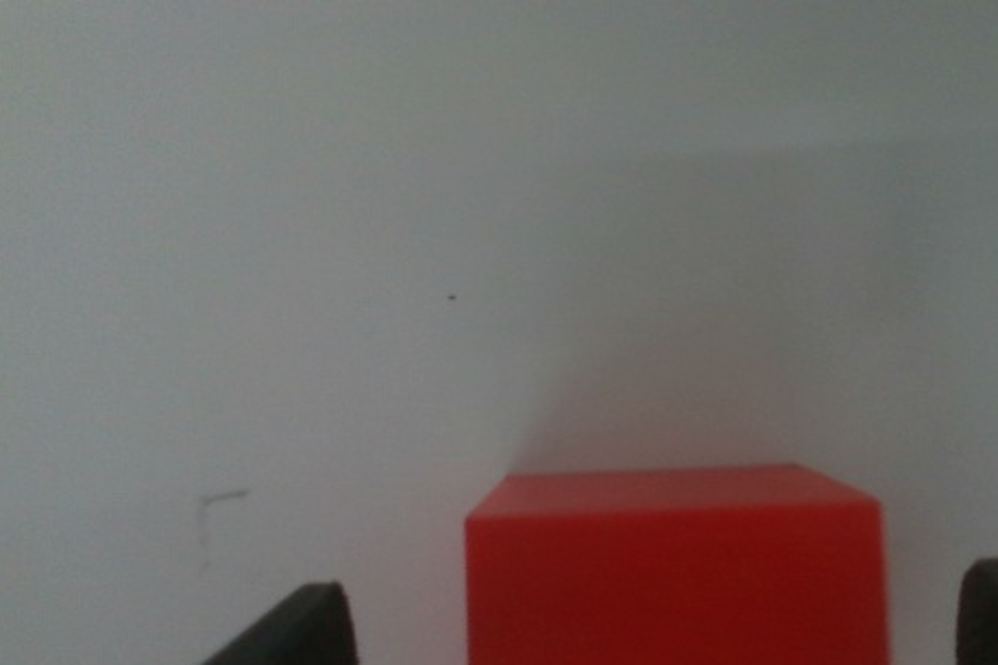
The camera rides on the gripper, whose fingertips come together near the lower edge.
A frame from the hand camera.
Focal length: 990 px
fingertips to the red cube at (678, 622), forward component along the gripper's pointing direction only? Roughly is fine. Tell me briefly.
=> Around 3cm to go.
